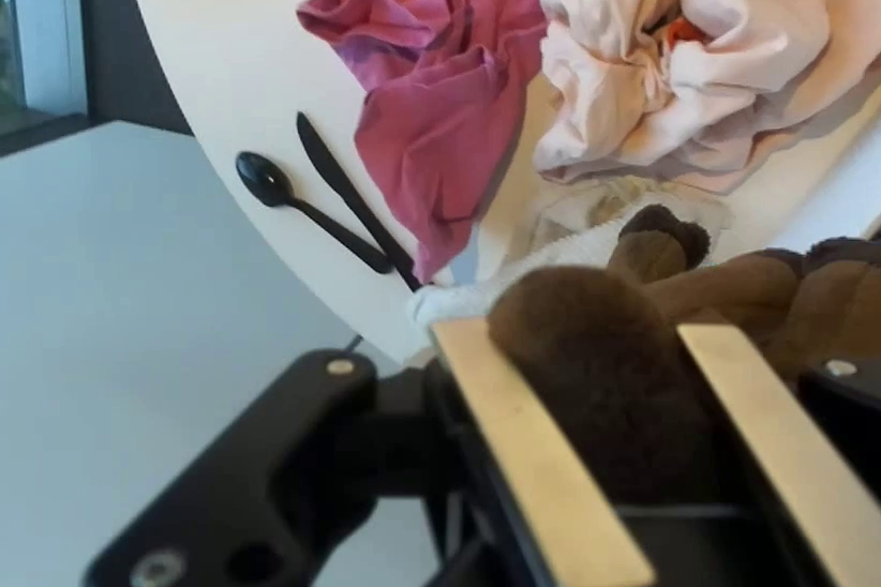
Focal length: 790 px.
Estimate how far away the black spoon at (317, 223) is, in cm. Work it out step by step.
Physical size: about 14.3 cm
Edge pixels: (237, 157), (372, 269)
Size in the image = sqrt((372 - 237)^2 + (269 - 157)^2) = 175 px
Depth = focal length * physical size / size in the image = 790 * 14.3 / 175 = 64.6 cm
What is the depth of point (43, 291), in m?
1.132
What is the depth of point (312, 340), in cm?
111.2
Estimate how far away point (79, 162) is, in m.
1.589
